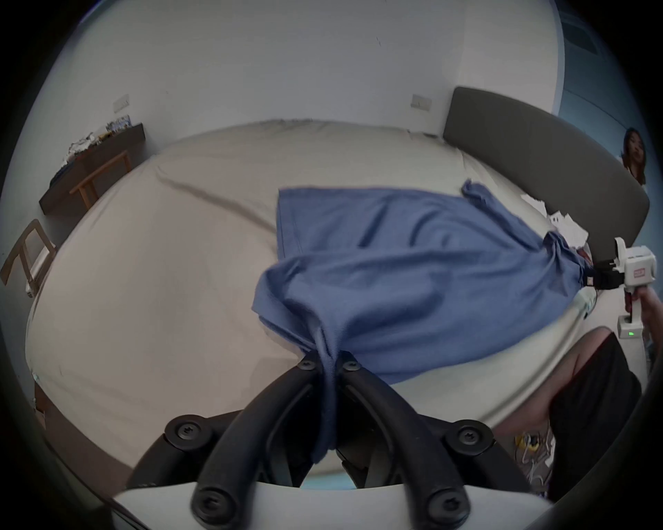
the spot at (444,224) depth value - 286 millimeters
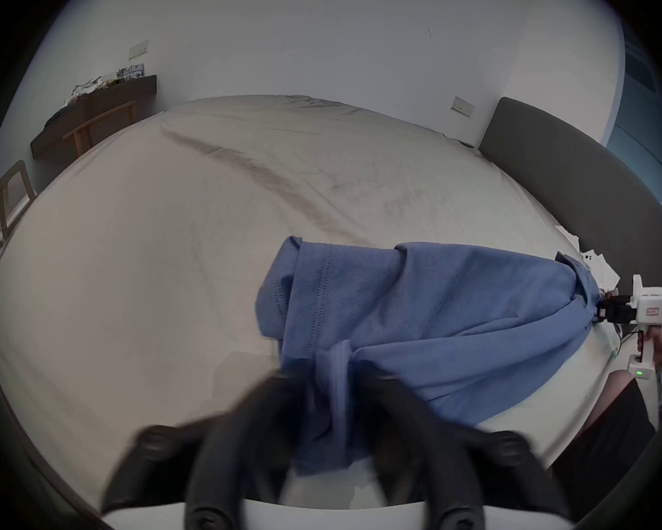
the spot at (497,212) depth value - 359 millimeters
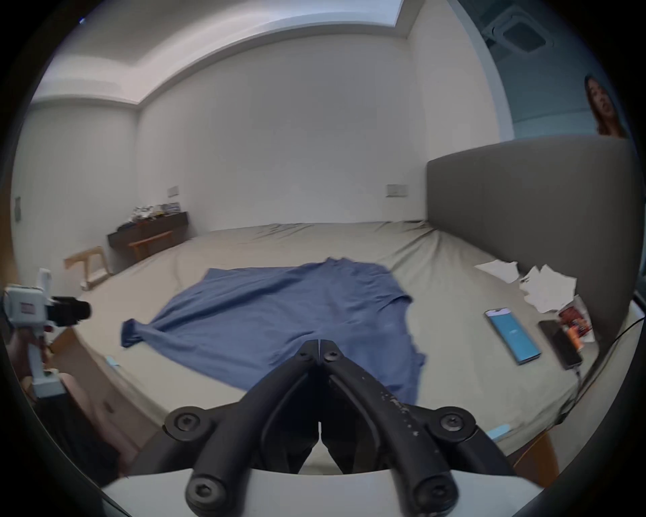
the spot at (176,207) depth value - 1583 millimeters
